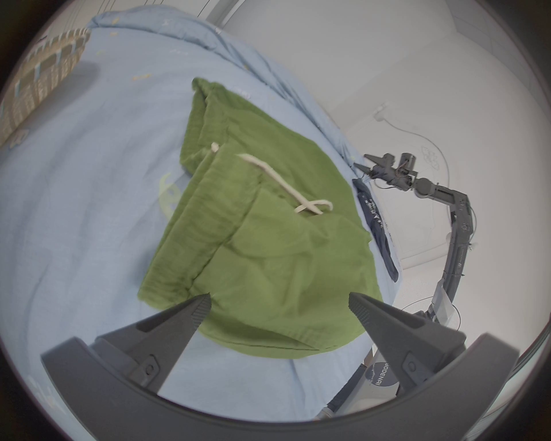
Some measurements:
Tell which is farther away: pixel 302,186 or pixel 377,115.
Pixel 377,115.

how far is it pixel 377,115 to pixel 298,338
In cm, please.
176.9 cm.

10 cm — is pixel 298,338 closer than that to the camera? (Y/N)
N.

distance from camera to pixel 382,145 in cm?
104.1 cm.

